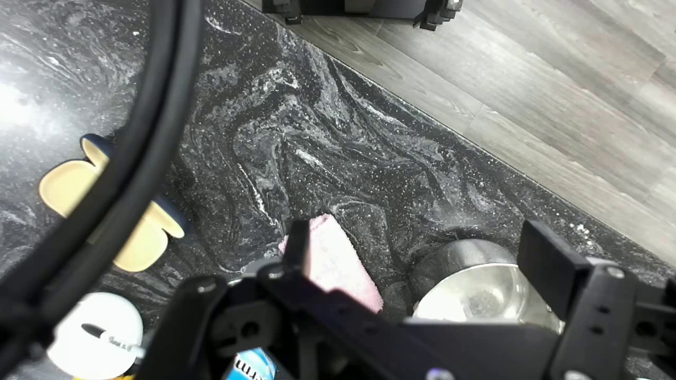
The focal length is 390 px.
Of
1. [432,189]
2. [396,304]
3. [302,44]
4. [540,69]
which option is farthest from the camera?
[540,69]

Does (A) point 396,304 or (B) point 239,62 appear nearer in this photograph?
(B) point 239,62

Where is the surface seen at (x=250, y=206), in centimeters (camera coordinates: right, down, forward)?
(-11.4, 1.9, 48.8)

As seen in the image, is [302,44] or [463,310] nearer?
[302,44]

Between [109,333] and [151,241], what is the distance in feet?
0.467

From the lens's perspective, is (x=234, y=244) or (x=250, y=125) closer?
(x=250, y=125)

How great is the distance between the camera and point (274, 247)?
0.505m

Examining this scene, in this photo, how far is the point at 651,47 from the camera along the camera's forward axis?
1.408 metres

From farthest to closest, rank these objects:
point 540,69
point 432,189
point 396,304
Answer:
point 540,69
point 396,304
point 432,189

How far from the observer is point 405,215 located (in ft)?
1.618

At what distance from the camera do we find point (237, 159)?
470 mm

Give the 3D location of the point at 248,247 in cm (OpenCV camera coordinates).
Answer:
(-12.1, 7.5, 50.5)

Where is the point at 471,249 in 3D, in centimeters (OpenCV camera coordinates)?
(15.0, 6.8, 44.8)

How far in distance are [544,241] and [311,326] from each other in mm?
96

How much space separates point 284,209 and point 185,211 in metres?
0.125

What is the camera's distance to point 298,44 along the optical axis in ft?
1.417

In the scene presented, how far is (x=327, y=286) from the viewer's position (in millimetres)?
496

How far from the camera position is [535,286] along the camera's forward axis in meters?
0.148

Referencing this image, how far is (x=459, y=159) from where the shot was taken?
47.2 centimetres

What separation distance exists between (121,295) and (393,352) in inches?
21.83

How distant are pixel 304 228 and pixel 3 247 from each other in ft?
1.827

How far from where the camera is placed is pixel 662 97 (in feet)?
4.795

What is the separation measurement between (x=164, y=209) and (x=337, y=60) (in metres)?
0.257
